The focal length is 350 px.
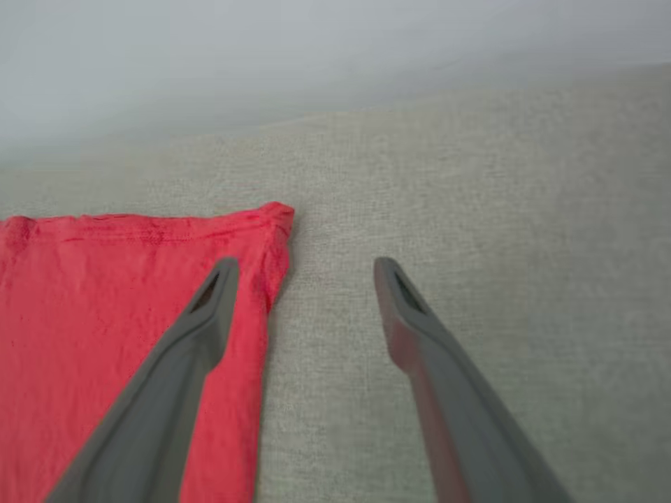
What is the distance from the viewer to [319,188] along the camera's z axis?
0.781 feet

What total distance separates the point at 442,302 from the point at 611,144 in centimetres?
15.4

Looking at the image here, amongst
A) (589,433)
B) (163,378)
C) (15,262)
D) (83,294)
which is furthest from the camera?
(15,262)

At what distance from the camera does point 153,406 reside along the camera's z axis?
0.060 meters

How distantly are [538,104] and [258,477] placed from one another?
11.56 inches

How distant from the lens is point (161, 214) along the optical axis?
0.822 feet

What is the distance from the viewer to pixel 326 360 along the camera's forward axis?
183 mm

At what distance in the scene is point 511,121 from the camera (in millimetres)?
244

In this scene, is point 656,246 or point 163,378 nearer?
point 163,378

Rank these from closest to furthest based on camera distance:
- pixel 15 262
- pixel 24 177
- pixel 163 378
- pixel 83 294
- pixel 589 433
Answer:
pixel 163 378 < pixel 589 433 < pixel 83 294 < pixel 15 262 < pixel 24 177

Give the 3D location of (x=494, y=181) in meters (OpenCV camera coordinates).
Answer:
(0.098, -0.044, 0.220)

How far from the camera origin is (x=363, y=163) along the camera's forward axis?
24.3 cm

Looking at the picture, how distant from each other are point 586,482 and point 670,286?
0.350 ft

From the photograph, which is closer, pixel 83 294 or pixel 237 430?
pixel 237 430

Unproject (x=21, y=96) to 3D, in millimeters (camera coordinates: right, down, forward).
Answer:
(-399, -198, 381)

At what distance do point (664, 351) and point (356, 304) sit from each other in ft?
0.483

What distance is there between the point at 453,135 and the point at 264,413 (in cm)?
21.6

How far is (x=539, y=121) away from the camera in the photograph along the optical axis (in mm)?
241

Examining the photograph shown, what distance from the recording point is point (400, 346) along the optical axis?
0.288 feet

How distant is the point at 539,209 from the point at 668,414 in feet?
0.374

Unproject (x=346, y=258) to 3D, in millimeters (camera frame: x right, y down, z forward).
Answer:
(6, 4, 208)

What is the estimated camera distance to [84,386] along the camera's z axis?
0.631 ft
